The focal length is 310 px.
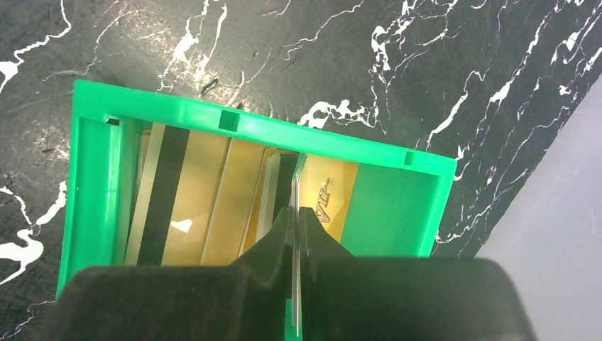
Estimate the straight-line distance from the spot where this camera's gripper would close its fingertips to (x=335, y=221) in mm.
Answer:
68

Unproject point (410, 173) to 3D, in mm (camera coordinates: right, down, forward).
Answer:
(63, 0, 178)

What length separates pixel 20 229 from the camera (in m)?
0.157

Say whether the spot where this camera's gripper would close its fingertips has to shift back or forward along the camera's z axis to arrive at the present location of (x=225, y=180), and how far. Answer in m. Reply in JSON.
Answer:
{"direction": "forward", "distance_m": 0.033}

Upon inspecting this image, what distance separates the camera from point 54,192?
15.9 cm

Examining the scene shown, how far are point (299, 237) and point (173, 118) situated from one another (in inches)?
2.32

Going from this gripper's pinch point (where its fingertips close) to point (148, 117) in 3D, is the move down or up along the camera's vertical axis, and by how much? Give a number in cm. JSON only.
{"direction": "up", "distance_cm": 3.8}

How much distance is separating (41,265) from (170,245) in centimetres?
6.7

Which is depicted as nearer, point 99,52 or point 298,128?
point 298,128

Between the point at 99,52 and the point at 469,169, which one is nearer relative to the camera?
the point at 99,52

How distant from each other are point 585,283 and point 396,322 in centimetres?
36.5

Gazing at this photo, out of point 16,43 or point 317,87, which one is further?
point 317,87

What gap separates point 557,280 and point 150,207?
0.363m

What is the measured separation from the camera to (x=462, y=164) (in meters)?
0.285

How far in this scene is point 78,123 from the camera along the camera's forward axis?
0.407 feet

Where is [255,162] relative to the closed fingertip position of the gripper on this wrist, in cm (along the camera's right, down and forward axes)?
(-2.0, -2.4, 3.8)

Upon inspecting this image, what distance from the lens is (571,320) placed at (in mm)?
272

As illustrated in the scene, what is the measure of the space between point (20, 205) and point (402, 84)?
0.818ft

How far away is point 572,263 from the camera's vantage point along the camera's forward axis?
0.294 m

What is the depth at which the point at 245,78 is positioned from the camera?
0.611ft

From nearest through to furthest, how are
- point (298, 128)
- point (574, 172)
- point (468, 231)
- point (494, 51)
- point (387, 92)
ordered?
point (298, 128) < point (387, 92) < point (494, 51) < point (468, 231) < point (574, 172)

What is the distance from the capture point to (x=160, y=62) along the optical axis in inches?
6.52

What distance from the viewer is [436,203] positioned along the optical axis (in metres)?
0.166

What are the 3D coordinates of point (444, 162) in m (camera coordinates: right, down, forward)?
(0.075, -0.006, 0.161)

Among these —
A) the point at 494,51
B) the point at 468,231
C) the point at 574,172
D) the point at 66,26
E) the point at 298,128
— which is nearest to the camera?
the point at 298,128

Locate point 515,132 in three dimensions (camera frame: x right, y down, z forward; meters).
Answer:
(0.216, -0.042, 0.307)

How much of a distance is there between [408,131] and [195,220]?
0.574 feet
